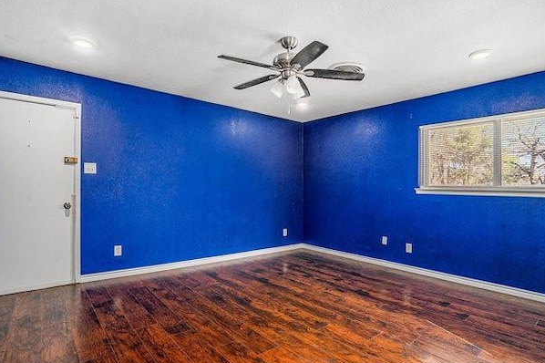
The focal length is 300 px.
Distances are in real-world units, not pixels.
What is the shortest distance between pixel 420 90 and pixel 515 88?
0.98m

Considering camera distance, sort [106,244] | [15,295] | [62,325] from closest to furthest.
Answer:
[62,325], [15,295], [106,244]

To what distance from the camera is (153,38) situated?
2649 millimetres

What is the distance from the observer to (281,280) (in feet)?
12.2

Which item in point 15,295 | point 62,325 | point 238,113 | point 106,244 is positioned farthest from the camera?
point 238,113

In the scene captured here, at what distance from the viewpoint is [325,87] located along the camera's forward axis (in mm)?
3820

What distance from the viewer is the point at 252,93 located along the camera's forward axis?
164 inches

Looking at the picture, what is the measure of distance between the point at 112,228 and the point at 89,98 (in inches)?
62.5

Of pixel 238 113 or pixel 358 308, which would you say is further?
pixel 238 113

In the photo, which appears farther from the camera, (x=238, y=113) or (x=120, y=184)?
(x=238, y=113)

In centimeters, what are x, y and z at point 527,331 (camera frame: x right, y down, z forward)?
(207, 122, 244)

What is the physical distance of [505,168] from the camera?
347 cm

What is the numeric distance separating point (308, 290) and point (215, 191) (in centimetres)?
211

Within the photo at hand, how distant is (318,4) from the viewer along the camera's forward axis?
211 cm

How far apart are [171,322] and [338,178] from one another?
3.56 metres

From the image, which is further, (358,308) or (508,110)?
(508,110)

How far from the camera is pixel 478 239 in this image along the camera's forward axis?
3606 millimetres

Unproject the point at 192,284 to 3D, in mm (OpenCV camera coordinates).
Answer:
(-934, 1202, 3535)

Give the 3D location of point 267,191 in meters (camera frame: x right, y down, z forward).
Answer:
(-0.09, 0.19, 5.34)

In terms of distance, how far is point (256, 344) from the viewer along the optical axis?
2.20 meters

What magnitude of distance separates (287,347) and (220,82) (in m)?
2.98

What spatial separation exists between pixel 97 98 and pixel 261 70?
2023 mm

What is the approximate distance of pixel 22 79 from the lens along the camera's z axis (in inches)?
126
